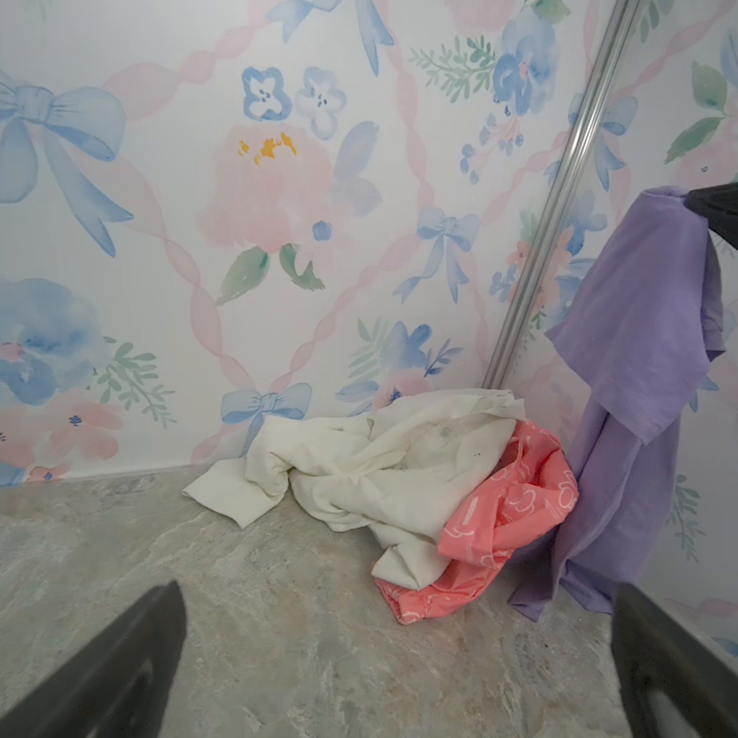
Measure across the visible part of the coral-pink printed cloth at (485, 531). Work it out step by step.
Actual size ≈ 24.6 cm
Edge pixels: (403, 623), (561, 448)
Size in the image = sqrt((561 - 403)^2 + (623 - 448)^2) = 236 px
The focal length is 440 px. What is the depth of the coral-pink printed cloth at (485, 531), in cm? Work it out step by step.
Depth = focal length * actual size / size in the image = 440 * 24.6 / 236 = 45.9 cm
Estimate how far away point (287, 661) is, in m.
0.396
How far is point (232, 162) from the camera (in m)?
0.533
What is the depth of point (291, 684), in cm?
37.8
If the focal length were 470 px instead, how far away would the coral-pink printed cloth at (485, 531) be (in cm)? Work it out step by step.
Depth = focal length * actual size / size in the image = 470 * 24.6 / 236 = 49.0 cm
